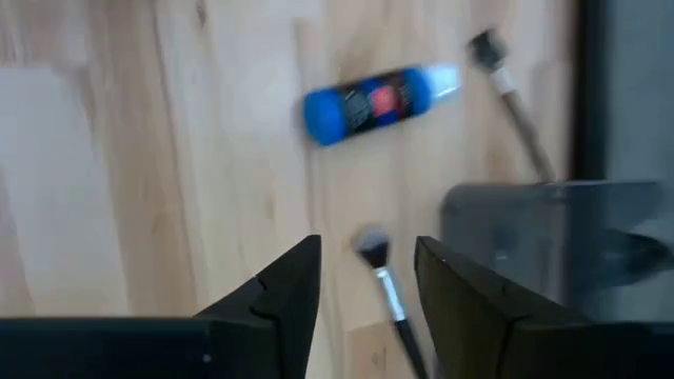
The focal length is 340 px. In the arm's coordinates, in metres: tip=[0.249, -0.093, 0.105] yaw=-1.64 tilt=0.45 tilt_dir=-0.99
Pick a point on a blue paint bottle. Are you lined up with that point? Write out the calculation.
Blue paint bottle: pixel (369, 103)
Going straight down, the gripper lands at: (285, 203)
Offset right in the picture ~ 0.043 m
Offset up in the picture ~ 0.061 m
Picture right, in the arm's axes = (cos(yaw), sin(yaw)) = (cos(-1.64), sin(-1.64)) = (-0.069, -0.998)
Picture up, in the arm's axes = (-sin(yaw), cos(yaw)) = (0.998, -0.069)
Move = offset right * picture right + offset up * picture up = 0.043 * (-0.069, -0.998) + 0.061 * (0.998, -0.069) = (0.058, -0.047) m
Goal = tip + move = (0.249, -0.093) + (0.058, -0.047) = (0.307, -0.140) m
Length of the move = sqrt(0.058**2 + (-0.047)**2) = 0.075 m
Lined up (within 0.02 m)? 0.075 >= 0.02, so no
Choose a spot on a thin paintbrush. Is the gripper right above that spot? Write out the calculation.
Thin paintbrush: pixel (392, 305)
Going straight down, the gripper lands at: (285, 203)
Offset right in the picture ~ 0.081 m
Offset up in the picture ~ -0.083 m
Picture right, in the arm's axes = (cos(yaw), sin(yaw)) = (cos(-1.64), sin(-1.64)) = (-0.069, -0.998)
Picture up, in the arm's axes = (-sin(yaw), cos(yaw)) = (0.998, -0.069)
Move = offset right * picture right + offset up * picture up = 0.081 * (-0.069, -0.998) + (-0.083) * (0.998, -0.069) = (-0.088, -0.075) m
Goal = tip + move = (0.249, -0.093) + (-0.088, -0.075) = (0.161, -0.168) m
Length of the move = sqrt((-0.088)**2 + (-0.075)**2) = 0.116 m
Lined up (within 0.02 m)? 0.116 >= 0.02, so no
